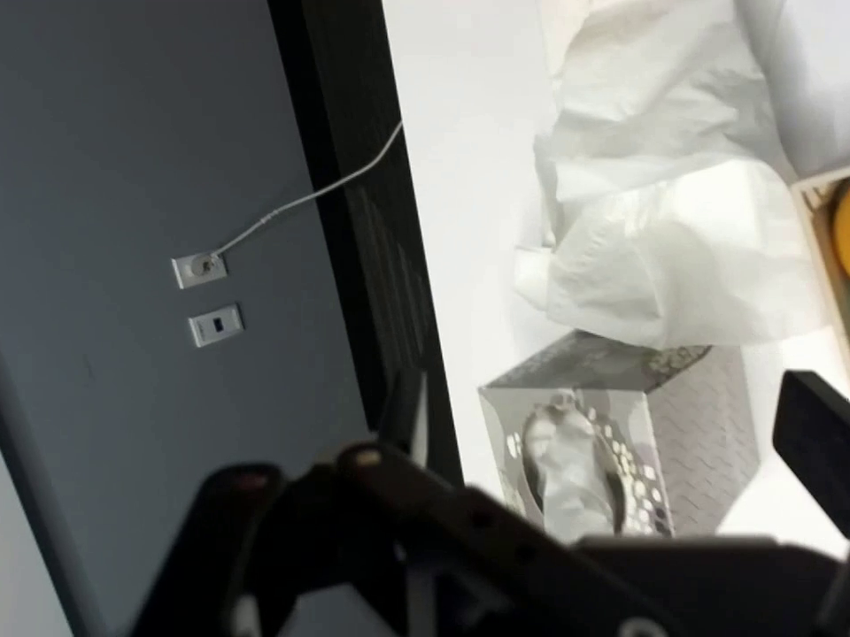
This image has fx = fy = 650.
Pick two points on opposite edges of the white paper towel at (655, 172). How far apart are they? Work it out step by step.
Actual span ≈ 15.2 cm
Edges: (541, 178), (790, 167)
Span in the image = √((790 - 541)² + (178 - 167)²) = 249 px
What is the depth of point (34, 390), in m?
1.27
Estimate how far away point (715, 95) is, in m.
0.31
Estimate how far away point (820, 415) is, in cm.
13.9
